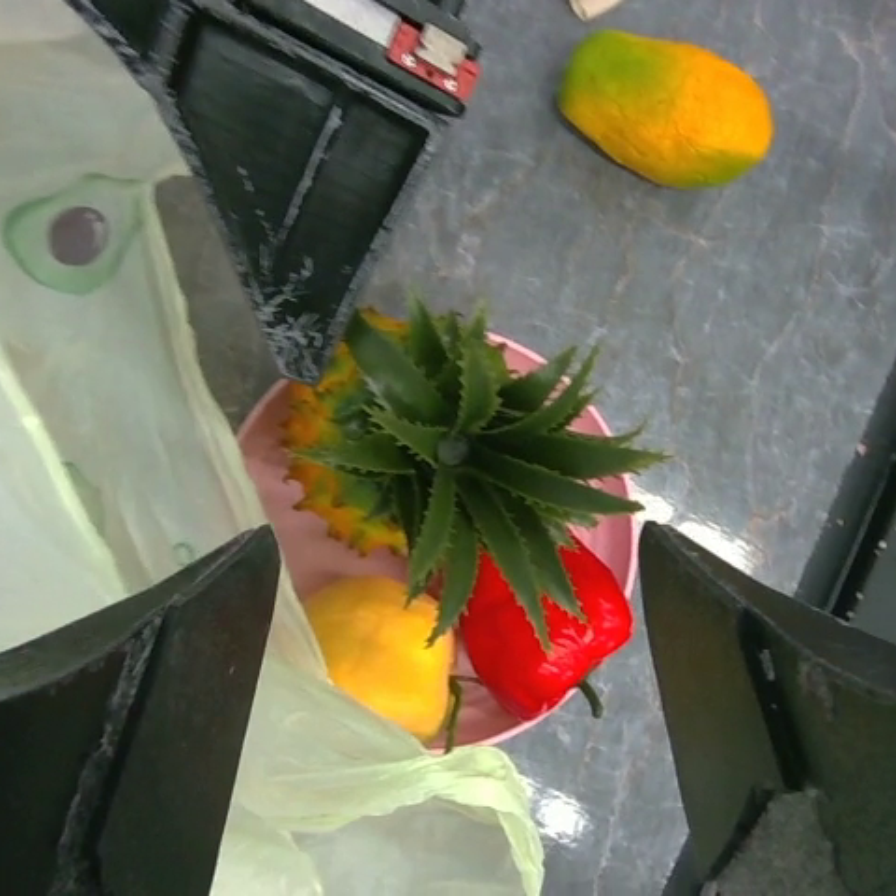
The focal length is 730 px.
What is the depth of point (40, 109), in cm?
25.6
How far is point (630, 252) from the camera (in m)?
0.399
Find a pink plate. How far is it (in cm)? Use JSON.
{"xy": [314, 559], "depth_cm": 34.9}
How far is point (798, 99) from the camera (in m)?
0.427
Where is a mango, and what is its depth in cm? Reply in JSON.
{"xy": [667, 107], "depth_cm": 35.0}
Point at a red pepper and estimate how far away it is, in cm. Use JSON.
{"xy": [531, 680], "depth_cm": 29.6}
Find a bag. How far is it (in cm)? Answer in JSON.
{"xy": [70, 437], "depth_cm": 26.5}
